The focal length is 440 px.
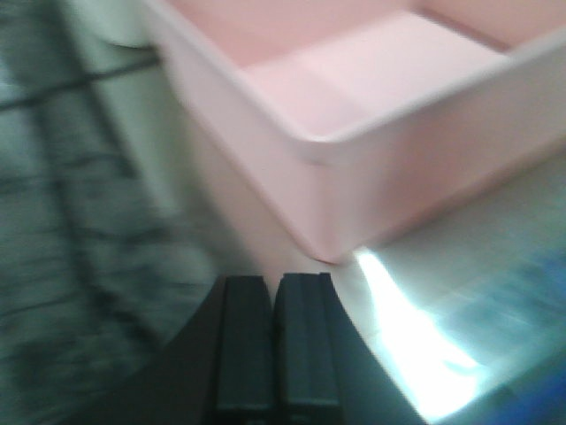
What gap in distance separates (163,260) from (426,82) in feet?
0.881

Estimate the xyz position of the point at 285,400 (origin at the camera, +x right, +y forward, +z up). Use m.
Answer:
(0.002, 0.072, -0.034)

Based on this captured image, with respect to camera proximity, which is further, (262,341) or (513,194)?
(513,194)

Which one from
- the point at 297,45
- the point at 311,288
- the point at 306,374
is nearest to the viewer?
the point at 306,374

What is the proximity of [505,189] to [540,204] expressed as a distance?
22 mm

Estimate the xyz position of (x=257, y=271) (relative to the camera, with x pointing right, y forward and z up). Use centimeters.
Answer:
(-0.9, 25.9, -4.7)

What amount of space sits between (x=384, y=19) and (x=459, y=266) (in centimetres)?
30.5

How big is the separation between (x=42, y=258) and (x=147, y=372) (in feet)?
0.764

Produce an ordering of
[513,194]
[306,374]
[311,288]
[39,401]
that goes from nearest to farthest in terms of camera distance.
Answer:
1. [306,374]
2. [311,288]
3. [39,401]
4. [513,194]

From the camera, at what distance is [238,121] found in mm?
262

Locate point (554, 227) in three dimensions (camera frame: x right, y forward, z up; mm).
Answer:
(171, 267, -22)

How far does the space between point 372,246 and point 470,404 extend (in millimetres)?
95

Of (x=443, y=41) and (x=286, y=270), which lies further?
(x=443, y=41)

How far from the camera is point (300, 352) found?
8.2 centimetres

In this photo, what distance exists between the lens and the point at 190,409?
0.209 feet

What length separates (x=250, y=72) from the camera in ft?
1.337

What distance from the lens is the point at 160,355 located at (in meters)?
0.080

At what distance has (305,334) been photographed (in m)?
0.086

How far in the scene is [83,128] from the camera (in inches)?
14.70

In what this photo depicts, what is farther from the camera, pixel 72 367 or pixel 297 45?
pixel 297 45

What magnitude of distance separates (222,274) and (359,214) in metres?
0.088

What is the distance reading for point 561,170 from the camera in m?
0.300

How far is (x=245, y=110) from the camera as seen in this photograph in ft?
0.773
